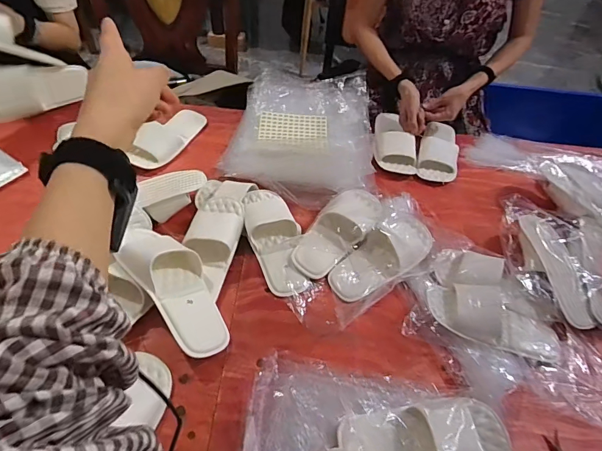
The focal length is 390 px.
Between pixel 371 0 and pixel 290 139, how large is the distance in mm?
427

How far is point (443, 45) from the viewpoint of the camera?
0.991 m

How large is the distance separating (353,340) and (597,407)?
1.313ft

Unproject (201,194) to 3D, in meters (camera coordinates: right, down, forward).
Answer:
(-0.210, -0.066, 0.829)

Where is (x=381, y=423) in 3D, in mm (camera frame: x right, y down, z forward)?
(114, 283, 555)

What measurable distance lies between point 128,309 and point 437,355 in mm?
518

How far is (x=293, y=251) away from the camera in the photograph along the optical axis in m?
0.739

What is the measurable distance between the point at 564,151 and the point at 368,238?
681 millimetres

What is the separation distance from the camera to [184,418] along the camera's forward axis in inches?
22.76

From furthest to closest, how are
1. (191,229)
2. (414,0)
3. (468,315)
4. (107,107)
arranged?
(414,0) → (191,229) → (468,315) → (107,107)

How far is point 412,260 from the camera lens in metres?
0.678

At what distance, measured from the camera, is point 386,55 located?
101.2 cm

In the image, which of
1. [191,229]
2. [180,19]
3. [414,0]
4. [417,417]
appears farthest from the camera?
[180,19]

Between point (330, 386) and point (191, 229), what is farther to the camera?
point (191, 229)

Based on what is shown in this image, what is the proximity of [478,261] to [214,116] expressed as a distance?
0.721 m

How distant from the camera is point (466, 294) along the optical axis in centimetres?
66.3

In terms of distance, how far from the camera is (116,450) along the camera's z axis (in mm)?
189

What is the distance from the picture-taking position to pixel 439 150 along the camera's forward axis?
0.976 meters

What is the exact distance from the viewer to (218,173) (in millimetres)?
866

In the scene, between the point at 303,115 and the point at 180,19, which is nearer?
the point at 303,115

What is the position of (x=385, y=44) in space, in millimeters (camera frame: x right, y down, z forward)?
(233, -498, 1072)

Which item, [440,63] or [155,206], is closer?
[155,206]

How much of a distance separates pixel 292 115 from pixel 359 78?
20.0 centimetres
